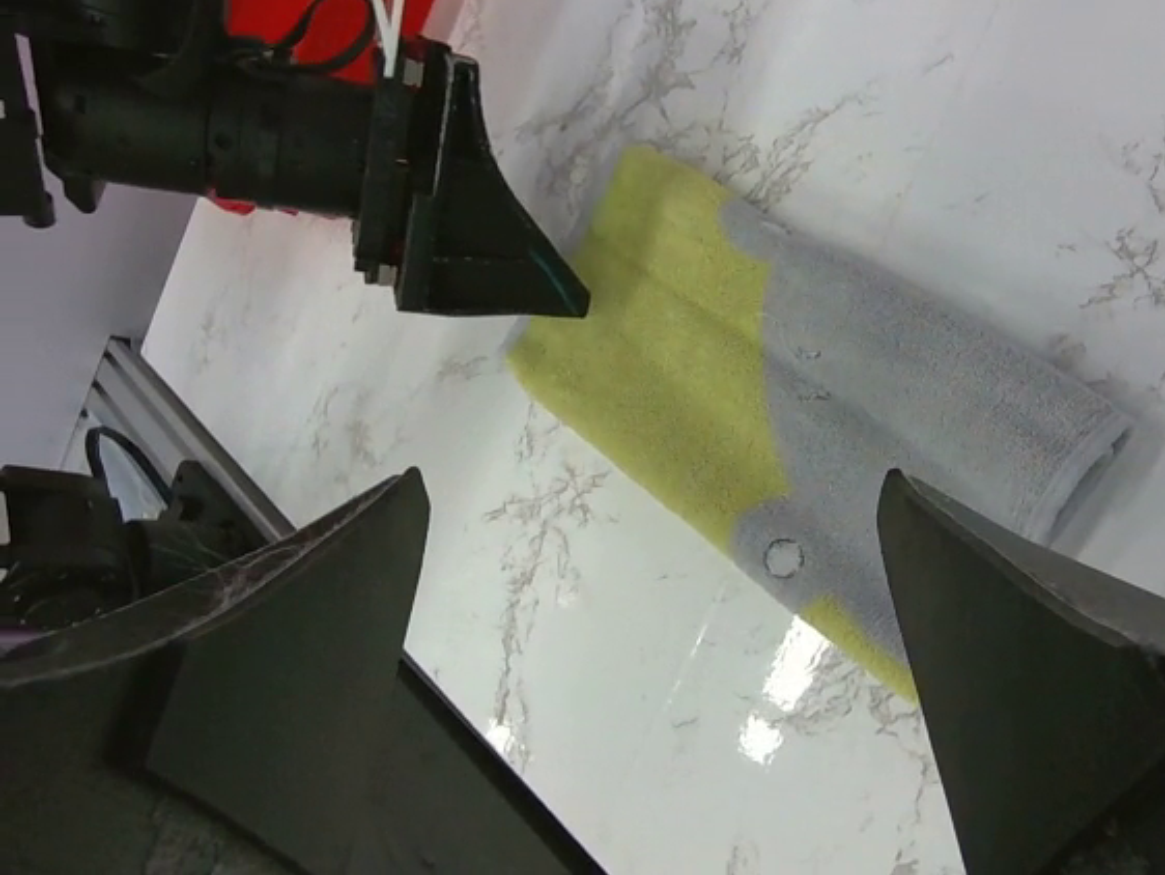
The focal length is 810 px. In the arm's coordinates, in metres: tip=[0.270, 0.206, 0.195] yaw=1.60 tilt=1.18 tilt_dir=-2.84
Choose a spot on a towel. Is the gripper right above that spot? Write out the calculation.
Towel: pixel (749, 368)
Where the gripper would land: (932, 532)
Error right in the picture ≈ -0.066 m
Error up in the picture ≈ 0.070 m
Picture right, in the arm's axes = (cos(yaw), sin(yaw)) = (cos(1.60), sin(1.60)) = (-0.029, 1.000)
Picture up, in the arm's axes = (-sin(yaw), cos(yaw)) = (-1.000, -0.029)
Move = error right · picture right + error up · picture up = -0.066 · (-0.029, 1.000) + 0.070 · (-1.000, -0.029) = (-0.068, -0.068) m
New position = tip + move = (0.270, 0.206) + (-0.068, -0.068) = (0.202, 0.138) m
Distance to move = √((-0.068)² + (-0.068)²) = 0.096 m
Lined up (within 0.02 m)? 0.096 ≥ 0.02, so no
